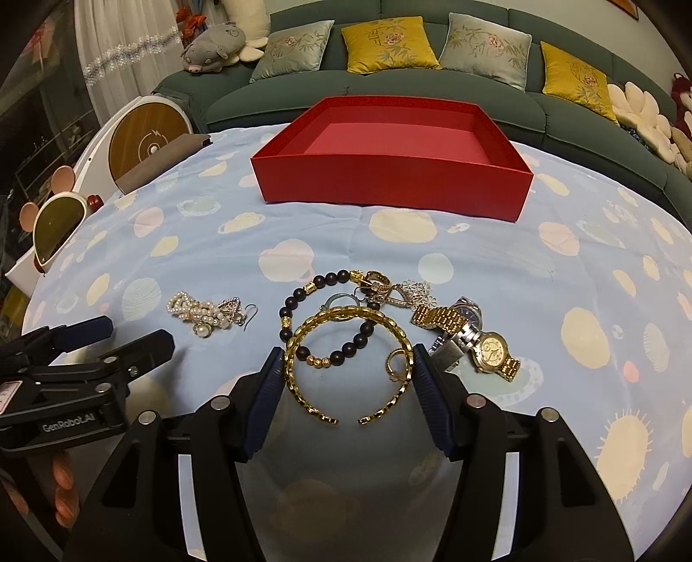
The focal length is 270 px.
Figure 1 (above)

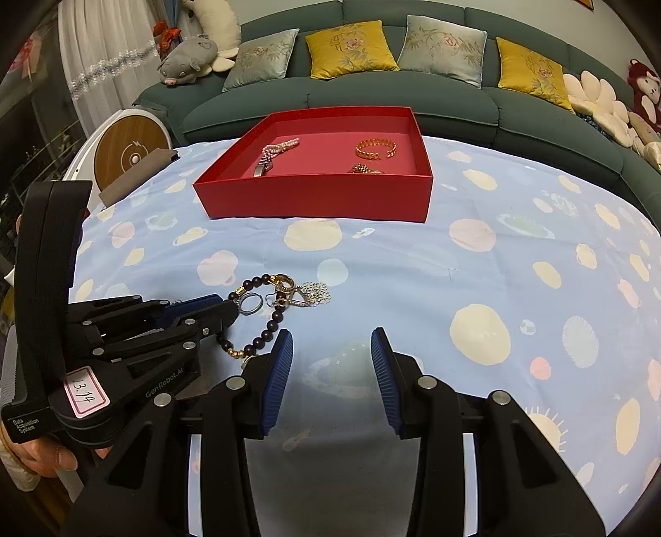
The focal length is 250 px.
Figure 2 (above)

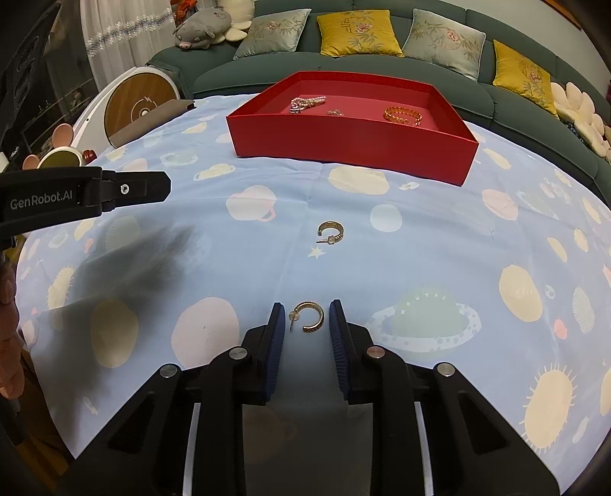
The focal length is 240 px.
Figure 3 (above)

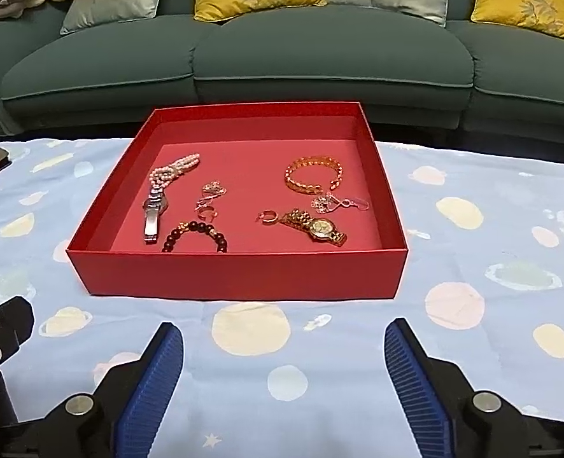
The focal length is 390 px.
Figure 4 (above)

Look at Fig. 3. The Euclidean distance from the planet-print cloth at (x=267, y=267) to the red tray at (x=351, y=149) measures 13.1 cm.
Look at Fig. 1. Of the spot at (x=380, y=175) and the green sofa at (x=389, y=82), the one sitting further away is the green sofa at (x=389, y=82).
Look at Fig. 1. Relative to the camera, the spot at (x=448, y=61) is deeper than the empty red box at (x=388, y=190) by 62.9 cm.
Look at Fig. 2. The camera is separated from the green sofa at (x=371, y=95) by 74.4 cm.
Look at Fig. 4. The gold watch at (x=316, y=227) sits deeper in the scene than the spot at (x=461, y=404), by 25.1 cm.
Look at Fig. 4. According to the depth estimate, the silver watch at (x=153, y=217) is 33.5 cm from the camera.
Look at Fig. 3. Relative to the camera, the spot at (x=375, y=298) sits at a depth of 12.9 cm.
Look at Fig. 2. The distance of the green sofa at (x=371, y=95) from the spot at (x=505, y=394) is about 95.0 cm.
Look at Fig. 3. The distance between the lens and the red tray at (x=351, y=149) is 19.8 cm.
